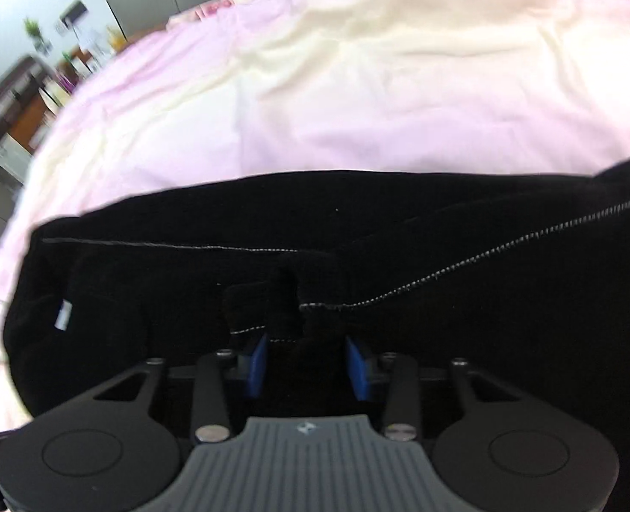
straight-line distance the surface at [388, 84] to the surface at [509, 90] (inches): 4.4
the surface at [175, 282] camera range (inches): 8.1
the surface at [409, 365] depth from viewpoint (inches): 3.5
